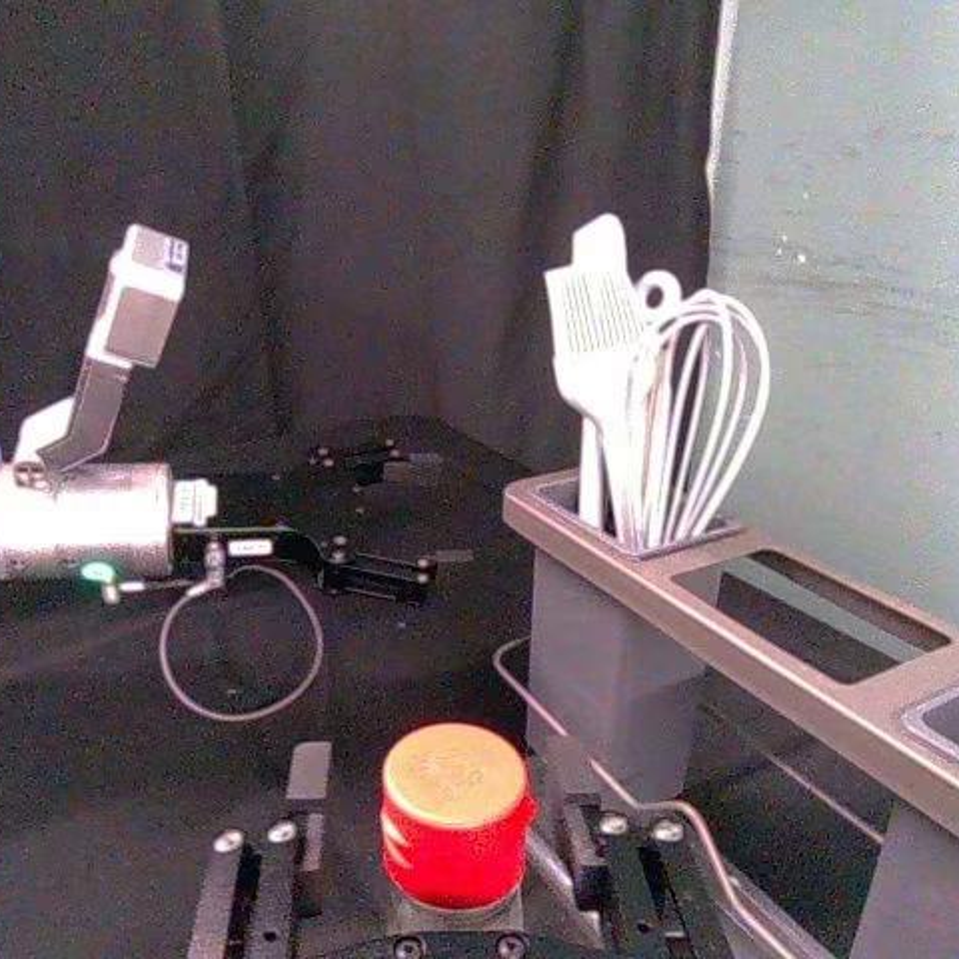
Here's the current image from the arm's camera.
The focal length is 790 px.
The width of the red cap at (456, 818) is 3 cm.
